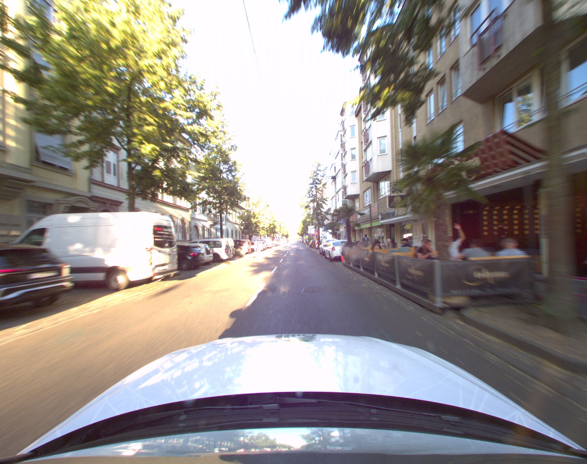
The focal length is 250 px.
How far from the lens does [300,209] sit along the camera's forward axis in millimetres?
40988

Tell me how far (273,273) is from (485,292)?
8256 mm

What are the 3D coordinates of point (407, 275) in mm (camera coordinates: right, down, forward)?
(2795, 1055, 6168)

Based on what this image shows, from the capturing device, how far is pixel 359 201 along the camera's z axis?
29822 mm

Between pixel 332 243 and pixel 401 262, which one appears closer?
pixel 401 262

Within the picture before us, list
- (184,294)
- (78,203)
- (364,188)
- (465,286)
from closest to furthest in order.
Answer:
1. (465,286)
2. (184,294)
3. (78,203)
4. (364,188)

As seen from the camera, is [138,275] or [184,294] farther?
[138,275]

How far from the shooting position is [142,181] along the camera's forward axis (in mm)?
12534

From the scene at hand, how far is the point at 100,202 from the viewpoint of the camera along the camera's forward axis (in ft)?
51.3

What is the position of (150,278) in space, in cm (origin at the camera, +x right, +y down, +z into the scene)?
(-572, 184, 1002)

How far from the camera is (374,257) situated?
29.4 ft

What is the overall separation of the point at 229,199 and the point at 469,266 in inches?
863

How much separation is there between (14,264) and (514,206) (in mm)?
17861

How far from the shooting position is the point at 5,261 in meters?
5.15

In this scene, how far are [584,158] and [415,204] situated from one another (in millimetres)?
3889

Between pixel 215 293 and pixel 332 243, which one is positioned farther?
pixel 332 243

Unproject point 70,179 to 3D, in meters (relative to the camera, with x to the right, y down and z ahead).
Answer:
(-12.14, -2.78, 13.73)

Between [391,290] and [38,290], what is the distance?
8608 mm

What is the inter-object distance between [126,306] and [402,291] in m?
7.01

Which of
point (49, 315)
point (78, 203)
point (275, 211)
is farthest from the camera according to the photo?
point (275, 211)

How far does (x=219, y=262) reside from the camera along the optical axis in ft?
62.7

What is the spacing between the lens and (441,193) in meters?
5.94

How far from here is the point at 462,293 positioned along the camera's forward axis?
5.02m
